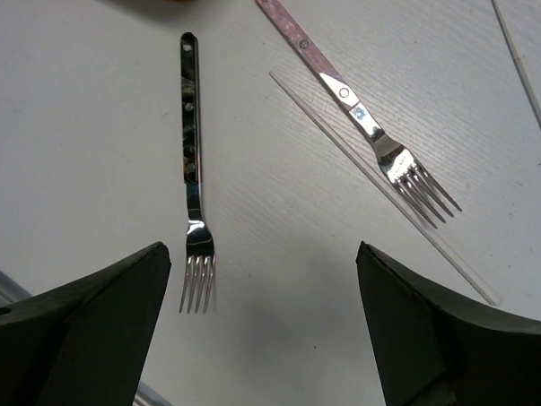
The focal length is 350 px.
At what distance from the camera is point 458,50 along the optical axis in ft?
0.79

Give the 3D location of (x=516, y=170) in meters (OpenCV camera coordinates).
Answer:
(0.168, -0.022, 0.235)

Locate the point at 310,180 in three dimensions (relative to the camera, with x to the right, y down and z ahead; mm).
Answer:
(30, -17, 263)

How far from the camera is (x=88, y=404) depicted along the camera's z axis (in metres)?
0.09

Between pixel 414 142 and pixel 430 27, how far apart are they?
8.0 cm

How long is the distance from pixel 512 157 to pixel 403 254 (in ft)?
0.32

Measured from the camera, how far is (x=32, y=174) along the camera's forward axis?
1.024 feet

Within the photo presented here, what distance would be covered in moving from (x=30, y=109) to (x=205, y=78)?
0.536ft

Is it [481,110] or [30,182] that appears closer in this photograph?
[481,110]

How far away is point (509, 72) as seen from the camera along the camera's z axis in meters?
0.23

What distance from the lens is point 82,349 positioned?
84 millimetres

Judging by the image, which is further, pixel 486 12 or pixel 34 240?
pixel 34 240

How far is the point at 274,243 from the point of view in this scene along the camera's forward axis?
270 mm

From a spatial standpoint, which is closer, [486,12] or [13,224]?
[486,12]

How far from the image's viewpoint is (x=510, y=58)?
0.23 meters

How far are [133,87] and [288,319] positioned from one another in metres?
0.23

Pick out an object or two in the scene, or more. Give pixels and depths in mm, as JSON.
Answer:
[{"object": "dark-handled fork", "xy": [189, 164], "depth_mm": 273}, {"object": "pink-handled fork", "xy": [349, 110], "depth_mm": 250}, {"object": "thin stick", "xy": [457, 266], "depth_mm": 244}]

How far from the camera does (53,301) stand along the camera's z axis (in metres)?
0.08
